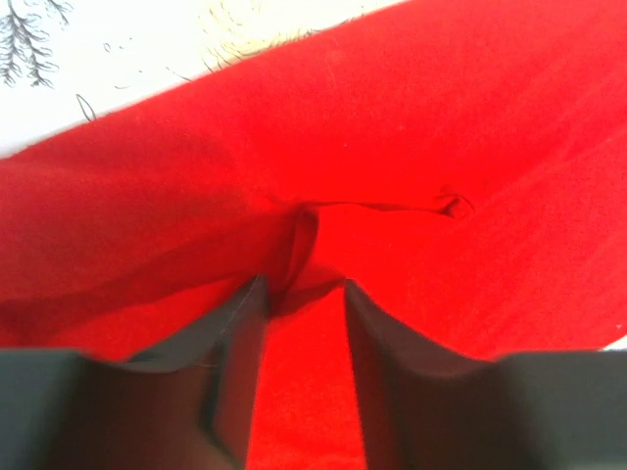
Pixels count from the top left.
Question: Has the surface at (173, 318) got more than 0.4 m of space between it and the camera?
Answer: No

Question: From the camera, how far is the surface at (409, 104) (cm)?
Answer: Approx. 14.0 cm

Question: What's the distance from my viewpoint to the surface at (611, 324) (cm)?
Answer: Approx. 34.6 cm

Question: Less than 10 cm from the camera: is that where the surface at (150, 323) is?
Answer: No

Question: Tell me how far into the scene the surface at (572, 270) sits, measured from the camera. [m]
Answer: Approx. 0.264 m

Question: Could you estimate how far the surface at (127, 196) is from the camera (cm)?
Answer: Approx. 11.7 cm

